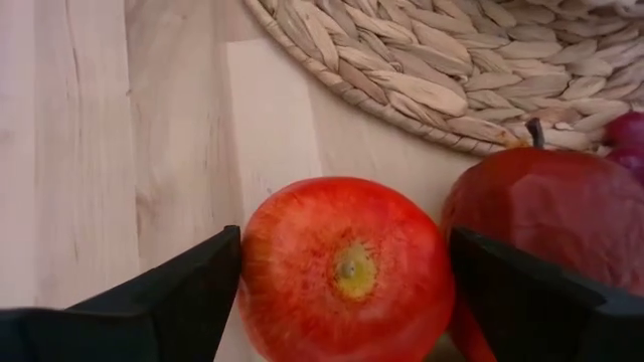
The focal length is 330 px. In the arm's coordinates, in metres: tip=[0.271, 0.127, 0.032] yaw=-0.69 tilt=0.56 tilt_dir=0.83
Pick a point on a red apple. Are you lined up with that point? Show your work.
Red apple: at (347, 283)
Spot straight below the gripper: (350, 238)
Error right in the picture ≈ -0.003 m
Error up in the picture ≈ -0.014 m
Picture right, in the arm's axes = (cos(yaw), sin(yaw)) = (cos(-0.69), sin(-0.69)) = (0.771, -0.637)
Picture up, in the arm's axes = (-sin(yaw), cos(yaw)) = (0.637, 0.771)
Move = error right × picture right + error up × picture up = -0.003 × (0.771, -0.637) + (-0.014) × (0.637, 0.771) = (-0.011, -0.009) m
New position = tip + move = (0.271, 0.127) + (-0.011, -0.009) = (0.260, 0.118) m
Distance to move = √((-0.011)² + (-0.009)²) = 0.014 m
Lined up (within 0.02 m)? 0.014 < 0.02, so yes
